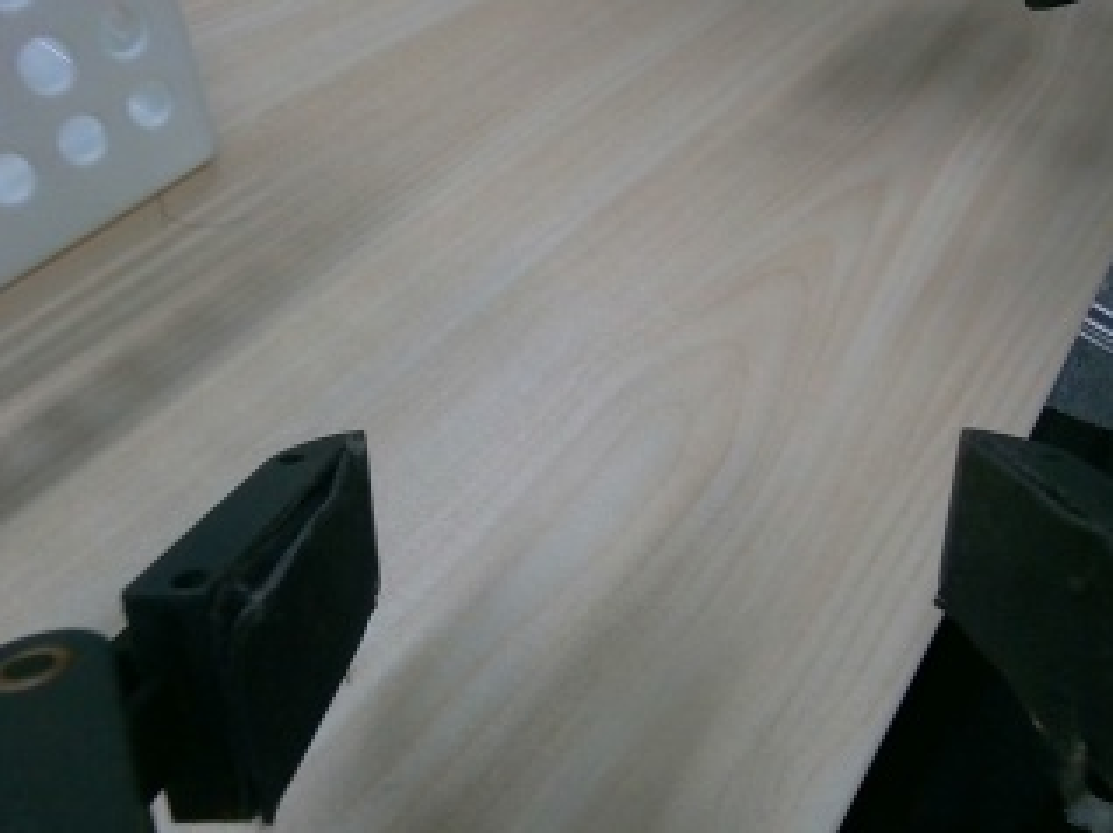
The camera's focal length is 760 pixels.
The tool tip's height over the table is three centimetres.
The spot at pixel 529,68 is zero centimetres above the table.
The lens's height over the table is thirteen centimetres.
